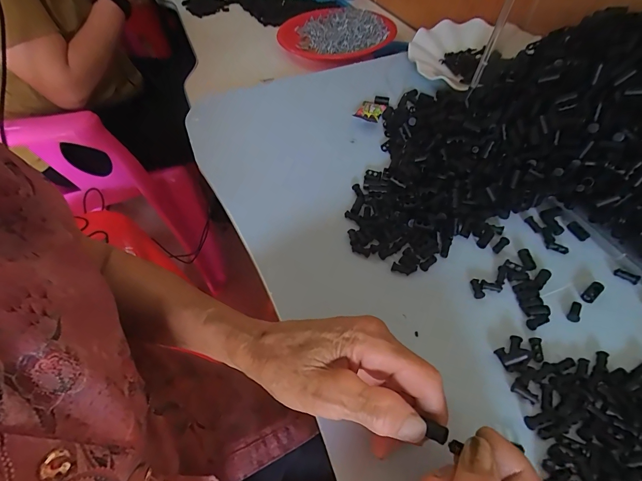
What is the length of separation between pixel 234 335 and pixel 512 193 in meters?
0.28

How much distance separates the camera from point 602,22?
0.33 metres

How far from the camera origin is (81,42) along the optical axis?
2.326 ft

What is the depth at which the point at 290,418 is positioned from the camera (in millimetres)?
444

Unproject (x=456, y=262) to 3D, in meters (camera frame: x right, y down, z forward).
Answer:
(0.117, 0.019, 0.306)

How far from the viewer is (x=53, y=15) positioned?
687 mm

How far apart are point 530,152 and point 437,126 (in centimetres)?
9.4

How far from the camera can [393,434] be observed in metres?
0.19

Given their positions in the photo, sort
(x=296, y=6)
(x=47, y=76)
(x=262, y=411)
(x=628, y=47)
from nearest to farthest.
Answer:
(x=628, y=47), (x=262, y=411), (x=47, y=76), (x=296, y=6)

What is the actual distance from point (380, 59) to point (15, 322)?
53.2 cm

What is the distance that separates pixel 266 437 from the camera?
15.97 inches

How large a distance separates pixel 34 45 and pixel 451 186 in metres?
0.77

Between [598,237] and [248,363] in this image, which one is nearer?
[248,363]

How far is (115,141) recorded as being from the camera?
71.2 centimetres

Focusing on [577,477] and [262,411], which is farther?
[262,411]

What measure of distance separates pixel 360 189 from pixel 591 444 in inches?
10.14

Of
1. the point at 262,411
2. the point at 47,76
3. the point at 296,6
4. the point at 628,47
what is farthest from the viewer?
the point at 296,6

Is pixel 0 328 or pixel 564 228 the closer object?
pixel 0 328

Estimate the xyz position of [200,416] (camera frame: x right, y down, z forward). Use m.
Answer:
(-0.120, 0.175, 0.353)

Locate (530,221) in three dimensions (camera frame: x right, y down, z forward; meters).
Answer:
(0.193, -0.017, 0.326)

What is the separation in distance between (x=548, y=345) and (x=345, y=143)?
0.933 ft

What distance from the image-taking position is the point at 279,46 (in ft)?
2.33

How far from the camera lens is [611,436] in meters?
0.22
